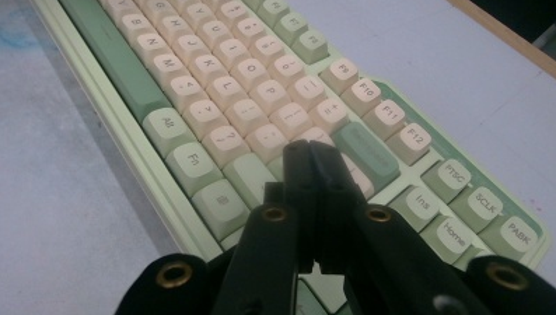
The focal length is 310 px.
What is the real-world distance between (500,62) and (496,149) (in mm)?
130

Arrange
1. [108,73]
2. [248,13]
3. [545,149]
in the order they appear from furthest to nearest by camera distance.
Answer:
[545,149] → [248,13] → [108,73]

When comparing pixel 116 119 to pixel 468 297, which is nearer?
pixel 468 297

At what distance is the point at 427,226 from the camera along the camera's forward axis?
0.468 ft

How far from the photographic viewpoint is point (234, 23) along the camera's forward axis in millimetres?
191

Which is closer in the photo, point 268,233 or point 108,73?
point 268,233

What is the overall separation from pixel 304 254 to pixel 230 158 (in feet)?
0.233

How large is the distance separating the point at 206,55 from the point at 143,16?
0.048 meters

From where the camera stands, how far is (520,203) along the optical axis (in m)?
0.159

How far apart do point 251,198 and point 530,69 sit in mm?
344

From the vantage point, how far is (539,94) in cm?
28.7

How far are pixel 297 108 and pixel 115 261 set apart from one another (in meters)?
0.112

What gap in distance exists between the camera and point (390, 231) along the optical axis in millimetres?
66

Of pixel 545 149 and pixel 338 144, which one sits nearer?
pixel 338 144

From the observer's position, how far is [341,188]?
0.261 feet

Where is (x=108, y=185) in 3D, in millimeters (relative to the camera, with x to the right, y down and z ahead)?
(-83, 14, 150)

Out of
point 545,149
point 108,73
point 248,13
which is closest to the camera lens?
point 108,73

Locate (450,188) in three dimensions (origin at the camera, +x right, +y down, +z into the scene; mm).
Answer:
(85, 15, 147)

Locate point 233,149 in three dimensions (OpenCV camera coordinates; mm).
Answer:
(-21, -4, 141)

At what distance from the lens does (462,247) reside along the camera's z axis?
0.434 ft

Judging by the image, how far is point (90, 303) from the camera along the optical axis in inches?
4.83

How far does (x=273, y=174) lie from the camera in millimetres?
142

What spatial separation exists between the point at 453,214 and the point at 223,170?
4.49 inches
